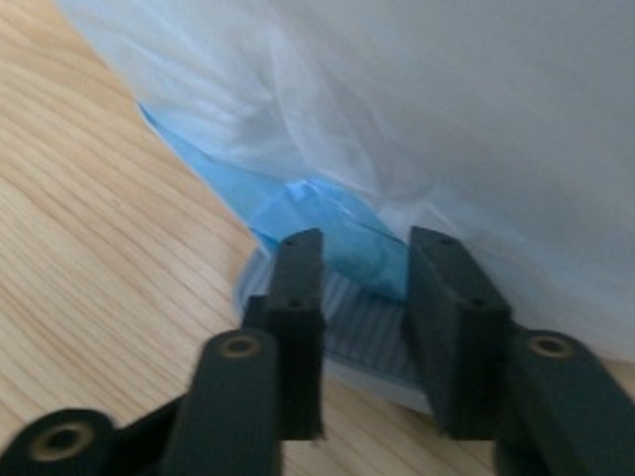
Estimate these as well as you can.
farther from camera: the ridged grey pedal at [359, 330] or point [14, 133]?
=> point [14, 133]
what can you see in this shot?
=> a black gripper, a grey ribbed piece, some blue material, a big whitish plastic-looking sheet or bag, and a light wood-grain surface.
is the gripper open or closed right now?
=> partly open
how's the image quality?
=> a bit blurry and low-res
